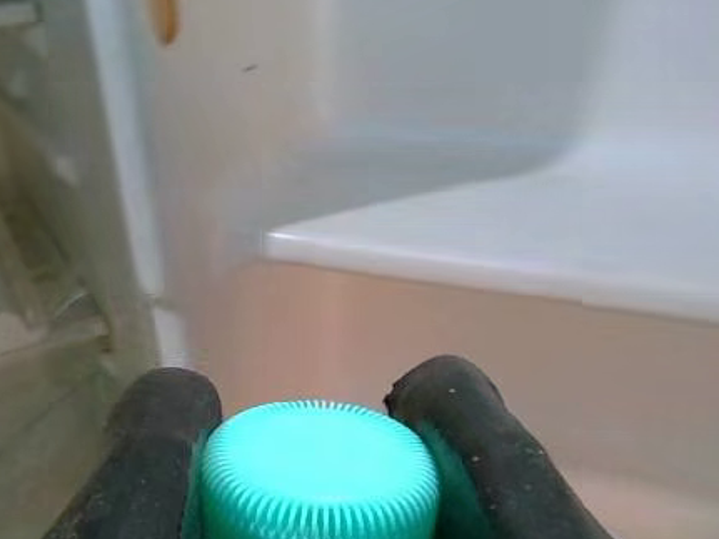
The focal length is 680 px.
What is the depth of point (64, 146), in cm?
34.7
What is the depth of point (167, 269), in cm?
25.2
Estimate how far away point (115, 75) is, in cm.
21.5
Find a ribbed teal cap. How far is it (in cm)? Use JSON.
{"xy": [319, 491], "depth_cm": 7.2}
